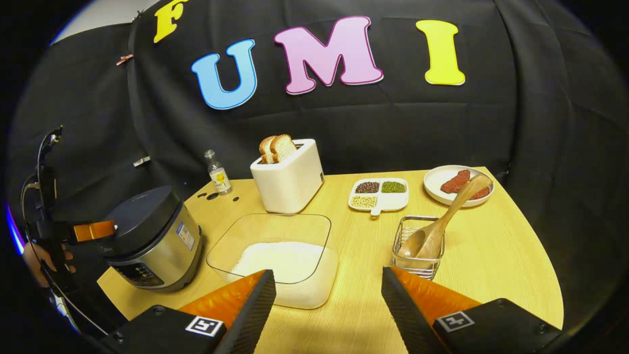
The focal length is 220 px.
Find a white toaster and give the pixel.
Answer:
[288,182]

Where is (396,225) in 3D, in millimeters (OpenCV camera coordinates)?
(177, 121, 440)

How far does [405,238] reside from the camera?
326 mm

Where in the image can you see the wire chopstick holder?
(417,257)

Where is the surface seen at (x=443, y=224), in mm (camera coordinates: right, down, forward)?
(187, 79, 267)

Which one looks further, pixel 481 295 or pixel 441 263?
pixel 441 263

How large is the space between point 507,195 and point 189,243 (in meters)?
0.790

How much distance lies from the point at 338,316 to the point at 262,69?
84.7cm

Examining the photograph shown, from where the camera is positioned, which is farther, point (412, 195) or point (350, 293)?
point (412, 195)

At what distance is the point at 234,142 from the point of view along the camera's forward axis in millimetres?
864

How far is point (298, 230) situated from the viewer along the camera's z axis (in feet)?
1.351

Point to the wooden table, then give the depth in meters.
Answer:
(499,253), 0.268 meters

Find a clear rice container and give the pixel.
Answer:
(280, 259)

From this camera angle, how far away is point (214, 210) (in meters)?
0.689

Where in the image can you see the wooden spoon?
(442, 222)

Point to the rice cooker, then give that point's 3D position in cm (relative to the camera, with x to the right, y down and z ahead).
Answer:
[152, 239], at (-31.3, 13.5, 31.4)

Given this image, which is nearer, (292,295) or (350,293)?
(292,295)

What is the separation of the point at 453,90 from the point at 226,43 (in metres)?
0.899

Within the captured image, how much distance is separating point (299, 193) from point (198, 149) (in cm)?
63.3

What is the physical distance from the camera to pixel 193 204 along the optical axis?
0.774 meters

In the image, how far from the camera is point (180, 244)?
0.376 m

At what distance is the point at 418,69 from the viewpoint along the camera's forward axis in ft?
2.004

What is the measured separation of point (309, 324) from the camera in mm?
260
